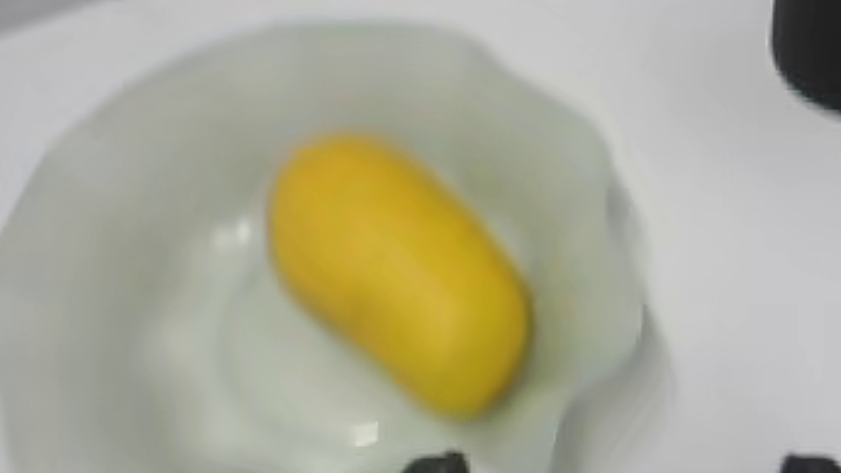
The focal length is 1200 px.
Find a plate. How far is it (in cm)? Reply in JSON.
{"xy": [186, 413], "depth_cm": 40.9}
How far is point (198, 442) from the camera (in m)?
0.40
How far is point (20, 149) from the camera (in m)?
0.47
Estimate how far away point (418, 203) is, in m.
0.39
